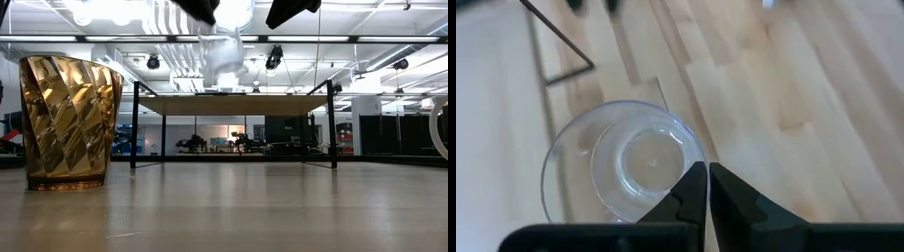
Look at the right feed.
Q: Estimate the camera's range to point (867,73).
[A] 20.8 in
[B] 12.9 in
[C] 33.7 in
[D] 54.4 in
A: B
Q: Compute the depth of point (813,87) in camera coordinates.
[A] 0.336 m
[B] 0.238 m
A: A
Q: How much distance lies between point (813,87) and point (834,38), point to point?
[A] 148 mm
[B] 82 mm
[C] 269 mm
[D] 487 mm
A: B
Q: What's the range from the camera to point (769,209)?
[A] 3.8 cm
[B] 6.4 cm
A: B
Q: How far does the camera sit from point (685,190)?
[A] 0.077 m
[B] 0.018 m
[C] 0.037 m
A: A
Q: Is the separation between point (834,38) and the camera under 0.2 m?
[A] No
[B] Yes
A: A
